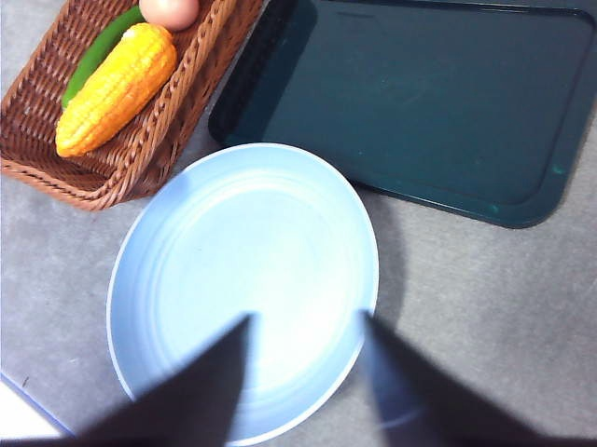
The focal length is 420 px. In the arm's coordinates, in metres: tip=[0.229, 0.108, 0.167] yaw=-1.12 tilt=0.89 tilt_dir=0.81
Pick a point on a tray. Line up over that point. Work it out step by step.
Tray: pixel (451, 106)
Where the gripper would land: (404, 374)
Error right in the picture ≈ 0.050 m
Error up in the picture ≈ 0.171 m
Picture right, in the arm's axes = (cos(yaw), sin(yaw)) = (cos(-1.12), sin(-1.12)) = (0.436, -0.900)
Picture up, in the arm's axes = (-sin(yaw), cos(yaw)) = (0.900, 0.436)
Move = error right × picture right + error up × picture up = 0.050 × (0.436, -0.900) + 0.171 × (0.900, 0.436) = (0.176, 0.030) m
New position = tip + move = (0.229, 0.108) + (0.176, 0.030) = (0.405, 0.138) m
Distance to move = √(0.176² + 0.030²) = 0.179 m
Lined up to begin with (within 0.02 m)? 0.179 ≥ 0.02, so no
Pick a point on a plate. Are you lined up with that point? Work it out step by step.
Plate: pixel (259, 230)
Where the gripper would land: (404, 374)
Error right in the picture ≈ -0.093 m
Error up in the picture ≈ 0.101 m
Picture right, in the arm's axes = (cos(yaw), sin(yaw)) = (cos(-1.12), sin(-1.12)) = (0.436, -0.900)
Picture up, in the arm's axes = (-sin(yaw), cos(yaw)) = (0.900, 0.436)
Move = error right × picture right + error up × picture up = -0.093 × (0.436, -0.900) + 0.101 × (0.900, 0.436) = (0.050, 0.128) m
New position = tip + move = (0.229, 0.108) + (0.050, 0.128) = (0.279, 0.236) m
Distance to move = √(0.050² + 0.128²) = 0.137 m
Lined up (within 0.02 m)? 0.137 ≥ 0.02, so no
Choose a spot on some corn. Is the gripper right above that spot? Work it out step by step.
Corn: pixel (140, 64)
Where the gripper would land: (404, 374)
Error right in the picture ≈ -0.180 m
Error up in the picture ≈ 0.241 m
Picture right, in the arm's axes = (cos(yaw), sin(yaw)) = (cos(-1.12), sin(-1.12)) = (0.436, -0.900)
Picture up, in the arm's axes = (-sin(yaw), cos(yaw)) = (0.900, 0.436)
Move = error right × picture right + error up × picture up = -0.180 × (0.436, -0.900) + 0.241 × (0.900, 0.436) = (0.138, 0.267) m
New position = tip + move = (0.229, 0.108) + (0.138, 0.267) = (0.367, 0.375) m
Distance to move = √(0.138² + 0.267²) = 0.301 m
Lined up (within 0.02 m)? 0.301 ≥ 0.02, so no
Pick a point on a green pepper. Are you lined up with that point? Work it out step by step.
Green pepper: pixel (108, 37)
Where the gripper would land: (404, 374)
Error right in the picture ≈ -0.236 m
Error up in the picture ≈ 0.301 m
Picture right, in the arm's axes = (cos(yaw), sin(yaw)) = (cos(-1.12), sin(-1.12)) = (0.436, -0.900)
Picture up, in the arm's axes = (-sin(yaw), cos(yaw)) = (0.900, 0.436)
Move = error right × picture right + error up × picture up = -0.236 × (0.436, -0.900) + 0.301 × (0.900, 0.436) = (0.168, 0.344) m
New position = tip + move = (0.229, 0.108) + (0.168, 0.344) = (0.397, 0.452) m
Distance to move = √(0.168² + 0.344²) = 0.383 m
Lined up (within 0.02 m)? 0.383 ≥ 0.02, so no
